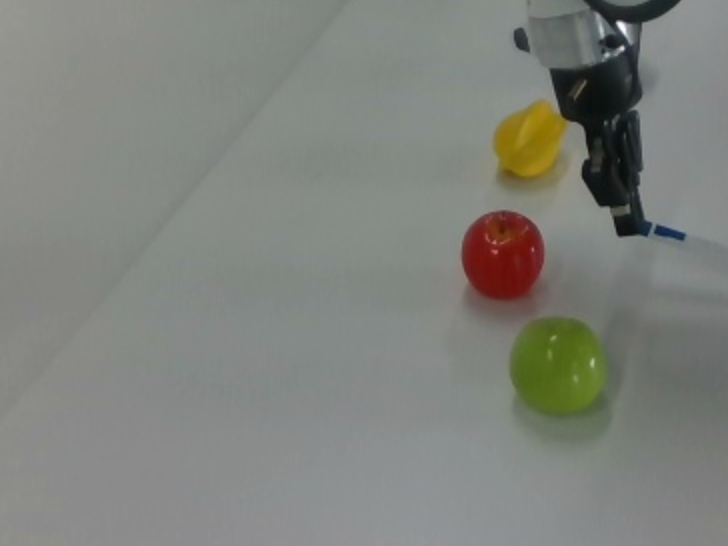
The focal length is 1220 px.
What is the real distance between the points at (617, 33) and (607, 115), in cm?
7.3
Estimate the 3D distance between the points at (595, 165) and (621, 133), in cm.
4.6
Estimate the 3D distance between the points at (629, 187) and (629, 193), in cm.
0.6
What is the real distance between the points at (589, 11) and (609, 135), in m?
0.12
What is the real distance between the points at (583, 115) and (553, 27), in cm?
8.5
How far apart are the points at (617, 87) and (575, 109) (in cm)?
4.1
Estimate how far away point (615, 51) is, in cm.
103.6
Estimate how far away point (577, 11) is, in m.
1.02
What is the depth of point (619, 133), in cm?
108.9
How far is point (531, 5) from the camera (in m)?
1.05
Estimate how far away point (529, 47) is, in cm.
110.7
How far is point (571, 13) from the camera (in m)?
1.02
